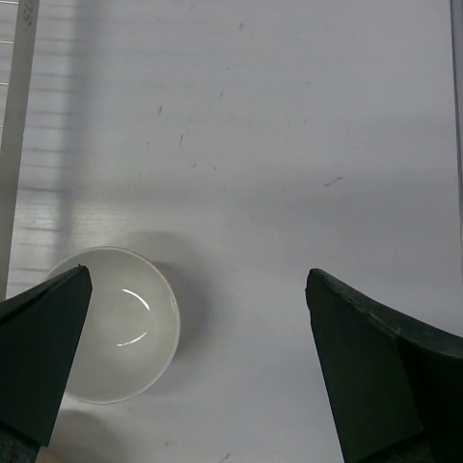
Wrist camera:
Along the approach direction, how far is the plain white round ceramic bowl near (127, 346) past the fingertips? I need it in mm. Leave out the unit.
53

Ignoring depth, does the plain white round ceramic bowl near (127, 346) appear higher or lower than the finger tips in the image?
lower

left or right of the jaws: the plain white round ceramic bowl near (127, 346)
left

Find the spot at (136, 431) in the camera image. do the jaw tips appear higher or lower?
higher

